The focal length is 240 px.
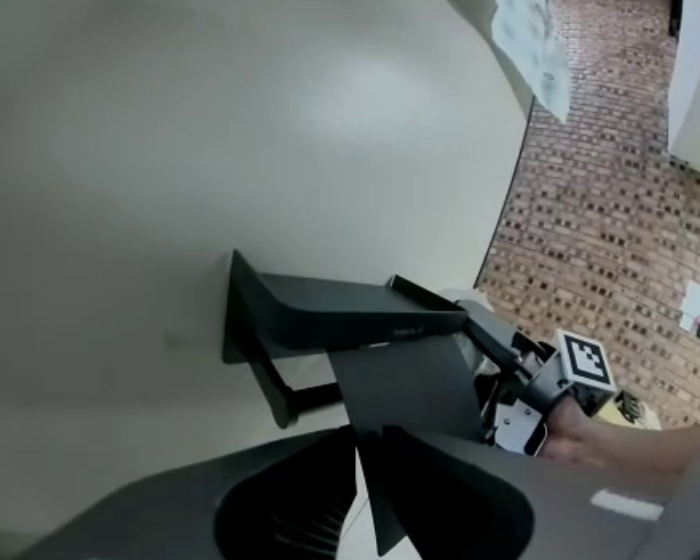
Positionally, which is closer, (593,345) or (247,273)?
(247,273)

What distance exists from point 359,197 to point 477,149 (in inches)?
8.46

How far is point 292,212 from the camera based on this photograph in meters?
0.18

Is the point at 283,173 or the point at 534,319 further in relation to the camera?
the point at 534,319

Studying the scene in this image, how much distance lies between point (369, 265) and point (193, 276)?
15.8cm

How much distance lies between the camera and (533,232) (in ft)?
6.38

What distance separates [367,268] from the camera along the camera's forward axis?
0.810 ft

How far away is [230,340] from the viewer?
17.9 centimetres

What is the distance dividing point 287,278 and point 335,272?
49 millimetres

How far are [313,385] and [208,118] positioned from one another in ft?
0.85

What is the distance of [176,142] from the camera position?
125 mm

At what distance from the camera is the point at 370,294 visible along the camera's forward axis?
21.9 cm

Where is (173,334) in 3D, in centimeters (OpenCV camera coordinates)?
(-13.0, 3.6, 15.4)

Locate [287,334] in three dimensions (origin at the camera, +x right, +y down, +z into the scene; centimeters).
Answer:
(-2.7, 2.3, 10.0)

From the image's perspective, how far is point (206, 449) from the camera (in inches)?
7.46

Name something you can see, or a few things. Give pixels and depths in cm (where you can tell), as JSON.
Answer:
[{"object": "brick wall", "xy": [625, 228]}, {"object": "flat shelf", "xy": [340, 327], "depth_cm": 11.9}]

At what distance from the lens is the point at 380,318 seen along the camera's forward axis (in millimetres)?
127

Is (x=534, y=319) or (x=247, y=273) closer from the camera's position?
(x=247, y=273)
